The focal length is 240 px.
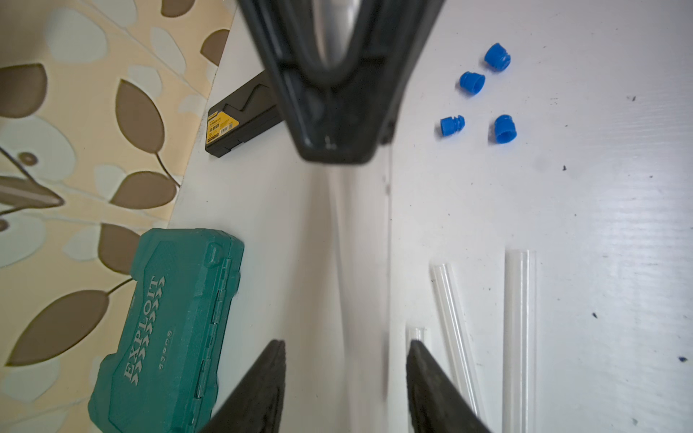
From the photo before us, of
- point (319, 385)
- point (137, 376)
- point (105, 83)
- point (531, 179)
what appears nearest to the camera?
point (531, 179)

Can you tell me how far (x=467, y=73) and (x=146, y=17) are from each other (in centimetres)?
55.6

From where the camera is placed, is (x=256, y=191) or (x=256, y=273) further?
(x=256, y=191)

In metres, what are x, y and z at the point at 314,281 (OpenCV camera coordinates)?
(-0.035, 0.069, 0.270)

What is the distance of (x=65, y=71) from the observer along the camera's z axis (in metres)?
0.36

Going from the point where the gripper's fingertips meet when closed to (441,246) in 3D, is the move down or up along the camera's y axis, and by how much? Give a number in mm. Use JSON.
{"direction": "up", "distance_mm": 25}

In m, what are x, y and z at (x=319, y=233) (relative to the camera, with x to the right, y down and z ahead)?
(-0.031, 0.020, 0.284)

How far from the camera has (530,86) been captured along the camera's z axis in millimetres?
219

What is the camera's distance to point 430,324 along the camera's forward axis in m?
0.21

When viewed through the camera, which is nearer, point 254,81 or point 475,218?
point 475,218

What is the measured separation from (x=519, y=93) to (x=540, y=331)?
19.1 centimetres

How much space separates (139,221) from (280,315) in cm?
35.1

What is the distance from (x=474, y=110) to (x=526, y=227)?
0.381ft

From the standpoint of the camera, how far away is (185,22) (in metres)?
0.49

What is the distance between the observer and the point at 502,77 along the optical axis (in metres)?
0.23

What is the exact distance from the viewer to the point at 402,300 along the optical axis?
0.22 meters

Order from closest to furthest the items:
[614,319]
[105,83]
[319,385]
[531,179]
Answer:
[614,319] → [531,179] → [319,385] → [105,83]

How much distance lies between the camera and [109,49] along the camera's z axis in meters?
0.40

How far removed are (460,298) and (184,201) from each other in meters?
0.47

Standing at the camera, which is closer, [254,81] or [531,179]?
[531,179]

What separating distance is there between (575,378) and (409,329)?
0.11 metres

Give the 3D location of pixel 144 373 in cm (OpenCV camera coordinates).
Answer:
(-23.6, 17.3, 28.2)

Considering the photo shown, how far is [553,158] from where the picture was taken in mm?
197

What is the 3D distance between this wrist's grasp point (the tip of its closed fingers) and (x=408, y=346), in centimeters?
13.8

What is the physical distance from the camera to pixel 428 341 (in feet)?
0.67

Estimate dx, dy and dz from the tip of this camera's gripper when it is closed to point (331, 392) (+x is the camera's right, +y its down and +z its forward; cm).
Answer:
(-1.4, 10.7, 13.5)

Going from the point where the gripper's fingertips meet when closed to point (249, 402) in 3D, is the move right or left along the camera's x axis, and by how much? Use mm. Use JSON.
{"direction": "left", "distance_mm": 27}
